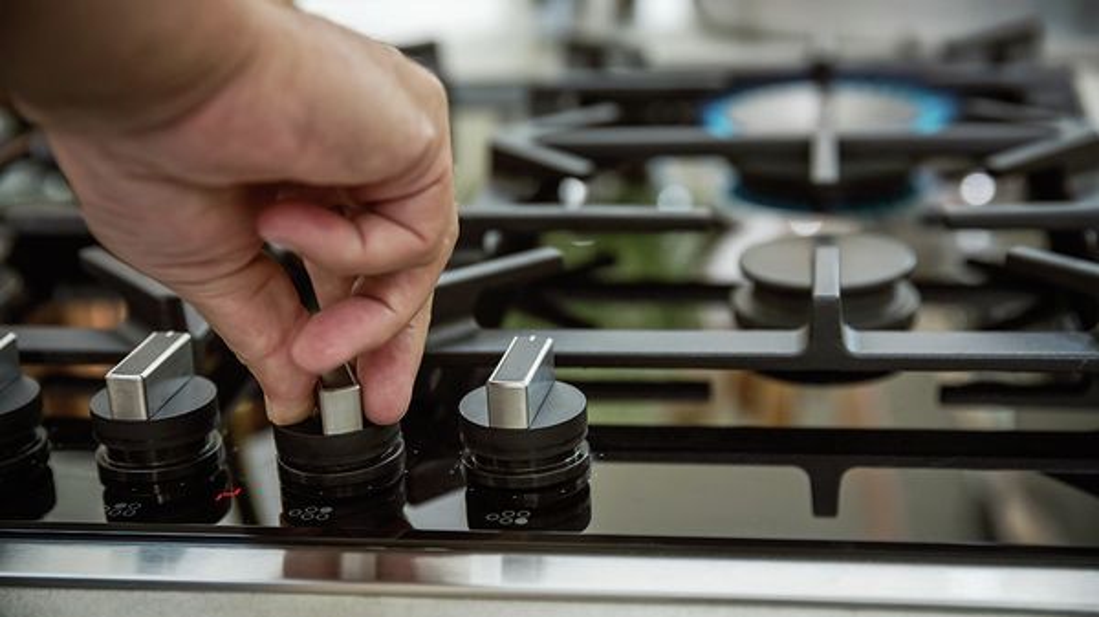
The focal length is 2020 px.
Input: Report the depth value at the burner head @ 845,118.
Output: ~798 mm
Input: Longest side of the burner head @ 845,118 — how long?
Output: ~95 mm
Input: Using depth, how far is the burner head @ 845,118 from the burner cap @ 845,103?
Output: ~14 mm
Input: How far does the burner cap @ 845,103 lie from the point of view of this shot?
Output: ~811 mm
